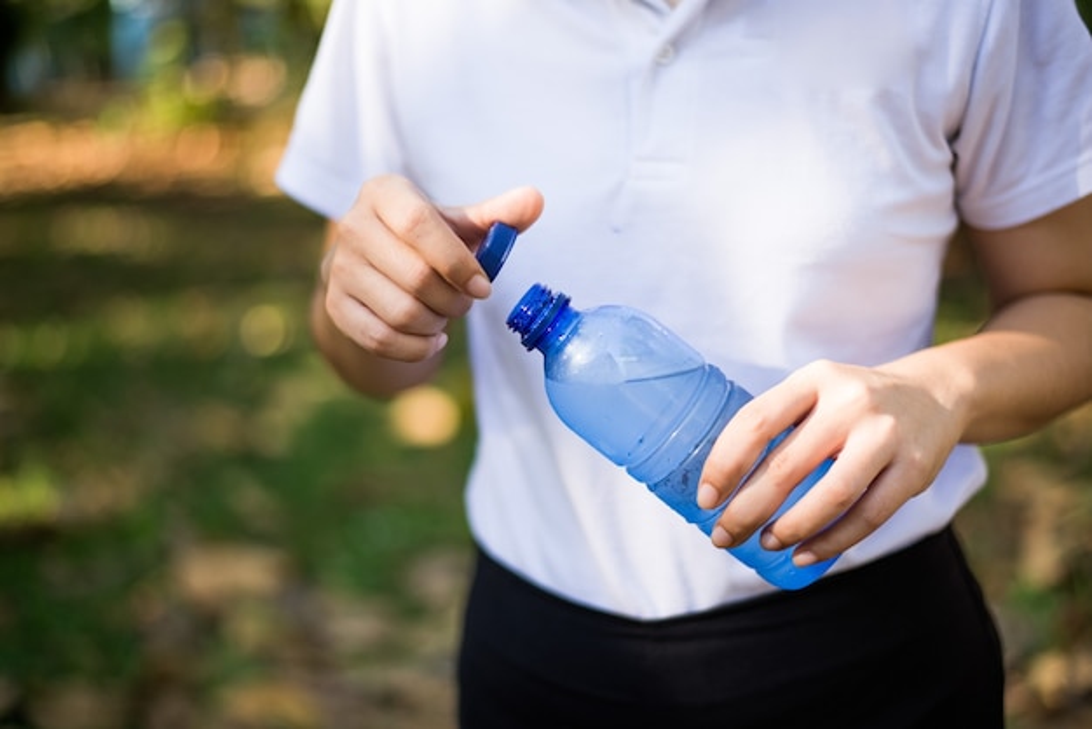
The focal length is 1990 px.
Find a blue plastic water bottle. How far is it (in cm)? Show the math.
Position in the image: (648, 407)
Edge pixels: (529, 292), (815, 578)
Size in the image = sqrt((815 - 529)^2 + (578 - 292)^2) = 404 px
True size: about 19.5 cm
Depth = focal length * true size / size in the image = 1990 * 19.5 / 404 = 96.1 cm
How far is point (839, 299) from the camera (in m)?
1.00
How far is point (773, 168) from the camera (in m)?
0.99
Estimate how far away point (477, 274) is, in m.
0.91
